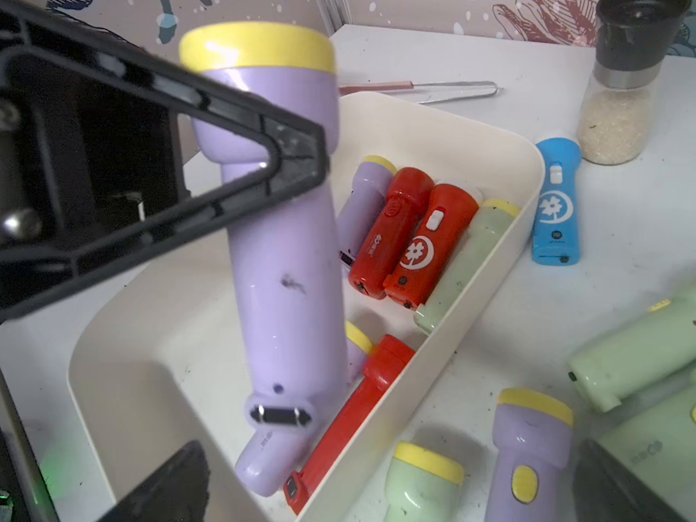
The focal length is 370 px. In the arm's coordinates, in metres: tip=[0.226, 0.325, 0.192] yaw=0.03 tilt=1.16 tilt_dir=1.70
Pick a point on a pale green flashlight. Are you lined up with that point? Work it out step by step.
Pale green flashlight: pixel (417, 508)
Where the gripper would land, going straight down: (453, 520)
Gap right in the image ≈ -0.018 m
Gap up in the image ≈ 0.005 m
Image right, in the arm's axes = (cos(yaw), sin(yaw)) = (cos(0.03), sin(0.03)) = (1.000, 0.030)
Image up, in the arm's axes = (-sin(yaw), cos(yaw)) = (-0.030, 1.000)
Move = gap right × image right + gap up × image up = -0.018 × (1.000, 0.030) + 0.005 × (-0.030, 1.000) = (-0.018, 0.004) m
Target = tip + move = (0.226, 0.325) + (-0.018, 0.004) = (0.208, 0.329) m
Length of the move = √((-0.018)² + 0.004²) = 0.018 m
Lined up (within 0.02 m)? 0.018 < 0.02, so yes
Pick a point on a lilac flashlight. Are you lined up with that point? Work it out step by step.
Lilac flashlight: pixel (291, 266)
Where the gripper would land, going straight down: (453, 520)
Gap right in the image ≈ -0.023 m
Gap up in the image ≈ 0.041 m
Image right, in the arm's axes = (cos(yaw), sin(yaw)) = (cos(0.03), sin(0.03)) = (1.000, 0.030)
Image up, in the arm's axes = (-sin(yaw), cos(yaw)) = (-0.030, 1.000)
Move = gap right × image right + gap up × image up = -0.023 × (1.000, 0.030) + 0.041 × (-0.030, 1.000) = (-0.024, 0.040) m
Target = tip + move = (0.226, 0.325) + (-0.024, 0.040) = (0.202, 0.365) m
Length of the move = √((-0.024)² + 0.040²) = 0.047 m
Lined up (within 0.02 m)? 0.047 ≥ 0.02, so no
